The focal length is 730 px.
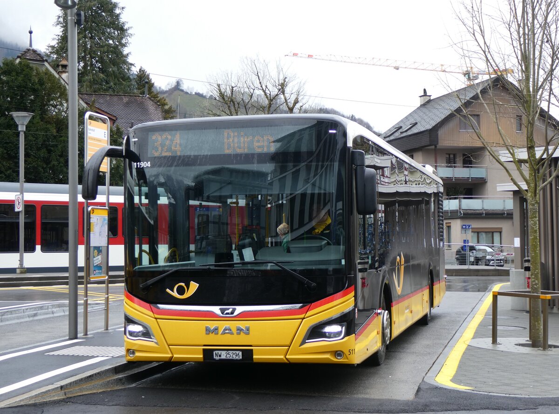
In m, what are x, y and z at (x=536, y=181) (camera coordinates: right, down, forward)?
(3.64, -0.37, 10.34)

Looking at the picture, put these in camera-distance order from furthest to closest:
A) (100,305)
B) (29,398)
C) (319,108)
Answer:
1. (319,108)
2. (100,305)
3. (29,398)

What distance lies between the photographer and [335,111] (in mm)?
47125

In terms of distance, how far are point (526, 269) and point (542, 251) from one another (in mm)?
525

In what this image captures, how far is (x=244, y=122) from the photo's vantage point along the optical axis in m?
7.57

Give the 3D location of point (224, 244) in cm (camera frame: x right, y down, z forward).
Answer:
(-55, 37, 730)

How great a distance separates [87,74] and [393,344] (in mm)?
55731

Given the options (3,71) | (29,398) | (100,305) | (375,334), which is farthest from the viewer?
(3,71)

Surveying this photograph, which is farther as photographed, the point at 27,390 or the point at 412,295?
the point at 412,295

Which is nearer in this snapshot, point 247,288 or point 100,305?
point 247,288

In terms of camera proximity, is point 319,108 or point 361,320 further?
point 319,108

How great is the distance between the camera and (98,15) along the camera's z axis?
2512 inches

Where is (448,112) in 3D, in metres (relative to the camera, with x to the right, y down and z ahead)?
(12.58, -7.06, 54.41)

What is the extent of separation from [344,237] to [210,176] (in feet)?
4.89

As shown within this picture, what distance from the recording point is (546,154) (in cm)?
1120

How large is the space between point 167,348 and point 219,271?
931 mm

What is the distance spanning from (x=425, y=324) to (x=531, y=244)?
13.0ft

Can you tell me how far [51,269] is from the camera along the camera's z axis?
27.3 metres

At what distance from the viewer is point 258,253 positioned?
285 inches

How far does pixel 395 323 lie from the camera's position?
32.4 feet

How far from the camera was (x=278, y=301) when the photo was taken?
280 inches

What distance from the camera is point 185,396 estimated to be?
286 inches

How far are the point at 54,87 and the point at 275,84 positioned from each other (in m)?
14.4
